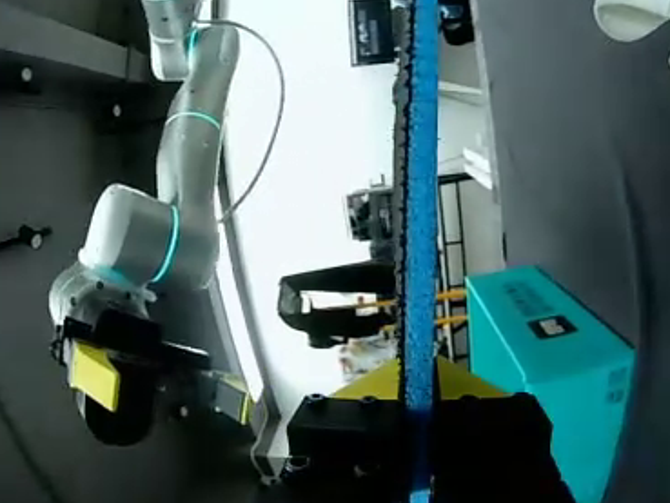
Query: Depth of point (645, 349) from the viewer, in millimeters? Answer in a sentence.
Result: The estimated depth of point (645, 349) from the camera is 307 mm.
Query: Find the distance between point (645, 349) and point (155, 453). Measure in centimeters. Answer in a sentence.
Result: Point (155, 453) lies at a distance from point (645, 349) of about 343.8 cm.
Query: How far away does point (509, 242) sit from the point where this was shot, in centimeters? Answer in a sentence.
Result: Point (509, 242) has a depth from the camera of 82.4 cm.
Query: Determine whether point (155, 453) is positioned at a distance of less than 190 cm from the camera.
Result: No
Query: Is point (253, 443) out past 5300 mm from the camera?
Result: No
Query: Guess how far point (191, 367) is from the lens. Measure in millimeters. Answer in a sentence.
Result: Seen from the camera, point (191, 367) lies at a depth of 278 mm.
